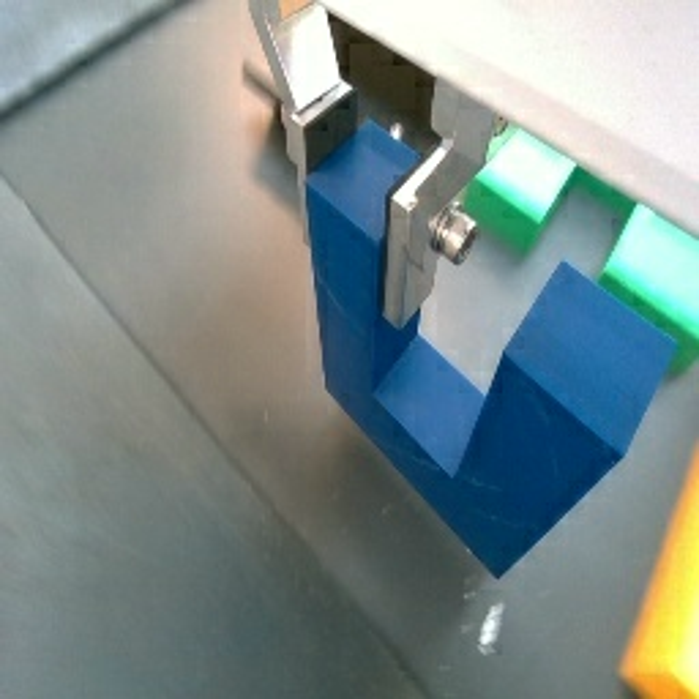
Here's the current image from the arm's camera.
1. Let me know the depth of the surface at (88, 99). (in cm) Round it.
34 centimetres
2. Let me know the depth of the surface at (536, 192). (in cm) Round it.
26 centimetres
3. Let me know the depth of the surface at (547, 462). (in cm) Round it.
11 centimetres
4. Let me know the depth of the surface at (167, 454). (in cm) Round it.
19 centimetres
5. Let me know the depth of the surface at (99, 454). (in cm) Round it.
17 centimetres
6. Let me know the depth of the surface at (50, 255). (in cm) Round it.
25 centimetres
